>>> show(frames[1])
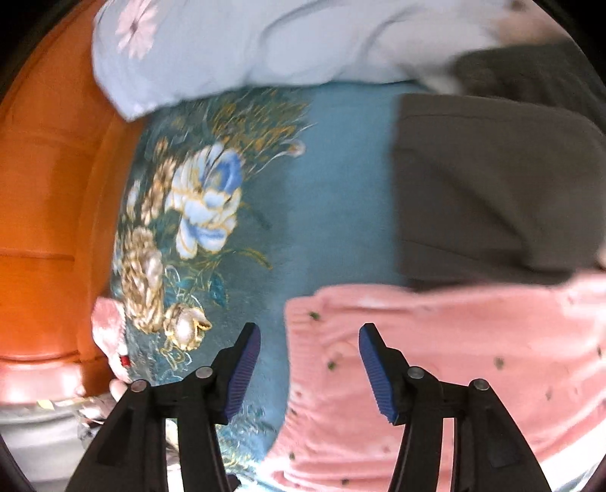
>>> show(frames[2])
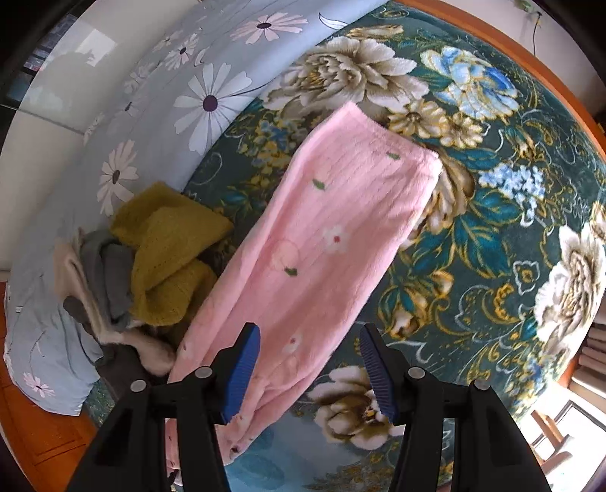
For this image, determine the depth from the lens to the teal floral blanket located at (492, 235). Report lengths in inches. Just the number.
9.2
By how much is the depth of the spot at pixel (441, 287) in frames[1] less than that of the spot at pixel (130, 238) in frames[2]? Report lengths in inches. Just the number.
3.3
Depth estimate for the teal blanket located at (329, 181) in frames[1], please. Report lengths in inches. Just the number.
10.5
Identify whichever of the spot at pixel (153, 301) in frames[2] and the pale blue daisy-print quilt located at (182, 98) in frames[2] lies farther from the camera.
pale blue daisy-print quilt located at (182, 98) in frames[2]
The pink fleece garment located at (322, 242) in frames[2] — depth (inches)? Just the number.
11.2
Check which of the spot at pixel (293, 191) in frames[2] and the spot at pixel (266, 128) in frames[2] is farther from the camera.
spot at pixel (266, 128) in frames[2]
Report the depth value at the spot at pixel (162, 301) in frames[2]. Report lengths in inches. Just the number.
10.4
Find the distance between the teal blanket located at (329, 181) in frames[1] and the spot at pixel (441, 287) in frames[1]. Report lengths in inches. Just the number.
6.8
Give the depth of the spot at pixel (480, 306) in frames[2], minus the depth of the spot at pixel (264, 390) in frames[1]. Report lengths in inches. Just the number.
-1.8
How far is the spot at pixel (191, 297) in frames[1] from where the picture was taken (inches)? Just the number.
13.5
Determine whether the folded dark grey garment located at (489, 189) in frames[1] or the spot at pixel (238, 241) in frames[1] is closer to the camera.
folded dark grey garment located at (489, 189) in frames[1]
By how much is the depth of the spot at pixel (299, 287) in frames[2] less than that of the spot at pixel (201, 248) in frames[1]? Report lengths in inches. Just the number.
1.8
